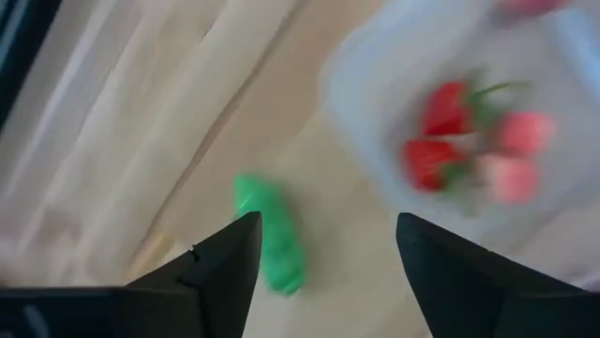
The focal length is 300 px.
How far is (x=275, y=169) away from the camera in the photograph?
0.258 metres

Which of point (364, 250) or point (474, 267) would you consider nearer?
point (474, 267)

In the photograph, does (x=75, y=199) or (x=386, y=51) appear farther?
(x=75, y=199)

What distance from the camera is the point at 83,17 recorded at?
257mm

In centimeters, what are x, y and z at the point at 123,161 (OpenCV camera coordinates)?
(-16.2, -1.0, 27.2)

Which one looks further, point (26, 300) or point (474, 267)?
point (474, 267)

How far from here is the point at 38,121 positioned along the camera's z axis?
0.897 ft

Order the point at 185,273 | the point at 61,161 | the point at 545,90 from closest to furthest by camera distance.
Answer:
1. the point at 185,273
2. the point at 545,90
3. the point at 61,161

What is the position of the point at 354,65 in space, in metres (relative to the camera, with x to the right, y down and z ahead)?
(0.041, -0.085, 0.241)

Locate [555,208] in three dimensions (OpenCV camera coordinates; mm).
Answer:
(201, 29, 239)

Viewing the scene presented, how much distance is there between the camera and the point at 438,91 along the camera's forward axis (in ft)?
0.774

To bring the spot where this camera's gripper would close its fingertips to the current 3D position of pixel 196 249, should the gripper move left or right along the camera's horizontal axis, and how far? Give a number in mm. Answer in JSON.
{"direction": "left", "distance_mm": 36}

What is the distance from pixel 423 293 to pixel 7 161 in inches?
14.48

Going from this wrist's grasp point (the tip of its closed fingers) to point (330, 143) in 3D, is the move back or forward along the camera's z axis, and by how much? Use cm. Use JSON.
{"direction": "forward", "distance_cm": 14.0}

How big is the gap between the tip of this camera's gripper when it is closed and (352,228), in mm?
154

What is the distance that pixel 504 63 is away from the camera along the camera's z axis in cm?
22.9

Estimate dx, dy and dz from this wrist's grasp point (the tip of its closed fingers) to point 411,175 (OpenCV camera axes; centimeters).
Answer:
(7.6, -1.7, 13.0)

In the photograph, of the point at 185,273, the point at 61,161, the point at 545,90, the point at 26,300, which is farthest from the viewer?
the point at 61,161

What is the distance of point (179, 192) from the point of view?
27.0cm

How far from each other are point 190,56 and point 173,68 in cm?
1.8

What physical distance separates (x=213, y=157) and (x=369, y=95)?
141 millimetres

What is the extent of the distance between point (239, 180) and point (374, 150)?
4.51 inches

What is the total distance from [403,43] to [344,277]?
0.198 meters

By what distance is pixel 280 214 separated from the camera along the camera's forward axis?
9.97 inches

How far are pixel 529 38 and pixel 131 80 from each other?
1.051ft

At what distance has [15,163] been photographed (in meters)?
0.280

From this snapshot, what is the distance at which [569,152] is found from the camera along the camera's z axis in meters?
0.232
